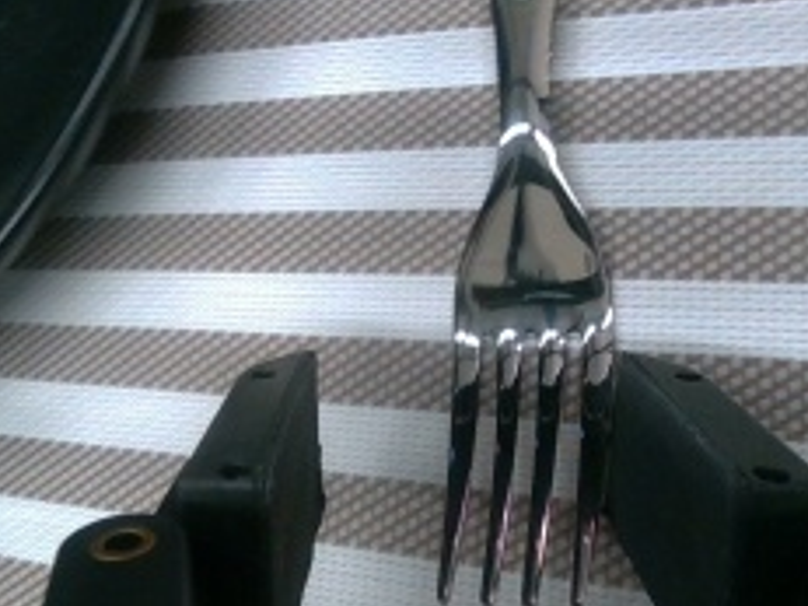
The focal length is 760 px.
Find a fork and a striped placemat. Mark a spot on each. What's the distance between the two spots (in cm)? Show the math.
Fork: at (533, 288), depth ≈ 9.9 cm
Striped placemat: at (795, 106), depth ≈ 11.1 cm
Difference across the image ≈ 5.0 cm
Depth difference = 11.1 − 9.9 = 1.2 cm
Distance = √(difference across the image² + depth difference²) = √(5.0² + 1.2²) = 5.1 cm
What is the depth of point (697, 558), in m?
0.074
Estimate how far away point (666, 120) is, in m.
0.117
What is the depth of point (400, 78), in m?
0.134
